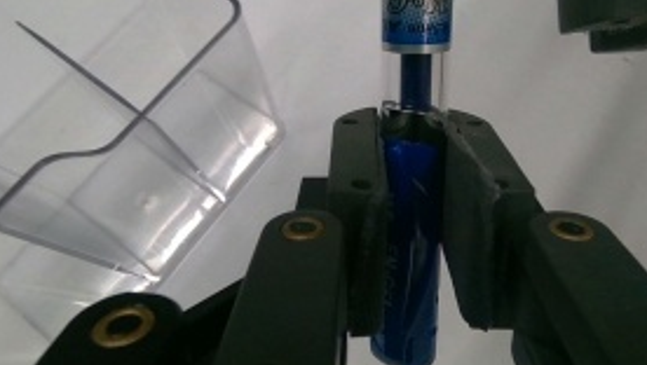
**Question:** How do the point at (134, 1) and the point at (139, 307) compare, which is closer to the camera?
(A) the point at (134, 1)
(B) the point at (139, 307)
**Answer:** B

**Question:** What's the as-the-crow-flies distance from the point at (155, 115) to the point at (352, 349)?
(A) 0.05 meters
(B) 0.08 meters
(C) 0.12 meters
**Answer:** C

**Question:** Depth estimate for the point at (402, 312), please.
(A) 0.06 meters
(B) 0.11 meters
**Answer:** B

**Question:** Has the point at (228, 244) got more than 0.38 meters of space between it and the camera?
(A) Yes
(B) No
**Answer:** B

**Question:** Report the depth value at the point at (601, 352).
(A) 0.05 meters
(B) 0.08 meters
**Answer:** A

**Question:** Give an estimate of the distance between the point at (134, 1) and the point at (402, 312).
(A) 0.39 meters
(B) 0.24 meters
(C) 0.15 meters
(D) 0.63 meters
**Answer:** C

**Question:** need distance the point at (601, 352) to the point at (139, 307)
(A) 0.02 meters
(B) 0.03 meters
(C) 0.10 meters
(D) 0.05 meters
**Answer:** D

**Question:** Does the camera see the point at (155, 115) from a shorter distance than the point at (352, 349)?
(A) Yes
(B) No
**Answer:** A

